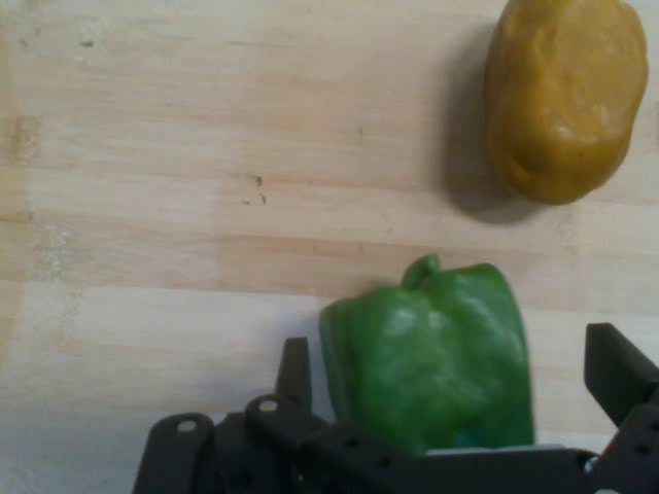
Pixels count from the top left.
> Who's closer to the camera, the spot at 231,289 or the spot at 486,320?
the spot at 486,320
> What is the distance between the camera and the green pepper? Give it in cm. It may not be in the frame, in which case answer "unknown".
18.0 cm
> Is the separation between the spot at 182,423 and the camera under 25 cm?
yes
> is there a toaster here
no
